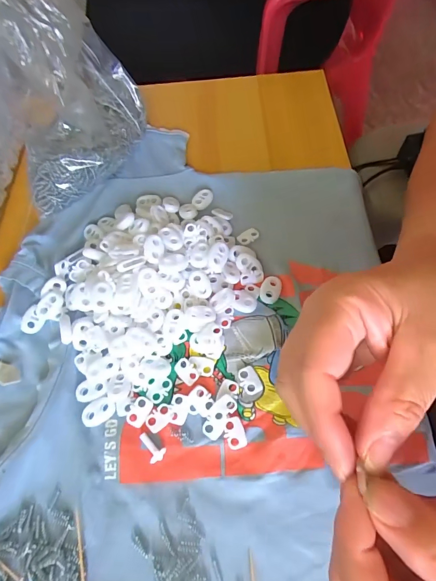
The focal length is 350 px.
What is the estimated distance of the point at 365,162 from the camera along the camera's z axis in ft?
2.120

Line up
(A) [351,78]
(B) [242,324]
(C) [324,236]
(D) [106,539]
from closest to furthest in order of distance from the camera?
(D) [106,539]
(B) [242,324]
(C) [324,236]
(A) [351,78]

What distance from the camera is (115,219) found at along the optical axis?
306mm

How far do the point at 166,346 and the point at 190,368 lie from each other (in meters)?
0.023

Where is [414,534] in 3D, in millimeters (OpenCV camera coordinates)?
(70, 87, 126)

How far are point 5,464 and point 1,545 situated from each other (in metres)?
0.043

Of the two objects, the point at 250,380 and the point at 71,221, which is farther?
the point at 71,221

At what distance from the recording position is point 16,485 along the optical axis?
8.51 inches

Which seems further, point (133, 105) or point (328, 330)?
point (133, 105)

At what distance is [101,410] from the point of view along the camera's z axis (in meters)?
0.235

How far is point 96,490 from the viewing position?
21.4 centimetres

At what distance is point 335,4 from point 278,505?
0.732m

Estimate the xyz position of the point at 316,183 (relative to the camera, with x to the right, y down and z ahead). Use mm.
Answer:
(88, -95, 316)

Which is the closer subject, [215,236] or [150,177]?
[215,236]

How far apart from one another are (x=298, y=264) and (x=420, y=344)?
0.138 metres

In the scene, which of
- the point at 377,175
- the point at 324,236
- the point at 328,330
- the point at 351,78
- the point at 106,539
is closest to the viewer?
the point at 328,330

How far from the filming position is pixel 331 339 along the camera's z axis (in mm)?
149

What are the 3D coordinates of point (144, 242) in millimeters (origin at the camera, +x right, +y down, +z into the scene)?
(-57, -37, 274)

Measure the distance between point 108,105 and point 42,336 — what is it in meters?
0.218

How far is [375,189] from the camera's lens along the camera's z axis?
24.59 inches

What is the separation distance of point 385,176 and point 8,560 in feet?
2.233

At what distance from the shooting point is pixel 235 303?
0.261 metres

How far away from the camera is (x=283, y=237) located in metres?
0.294
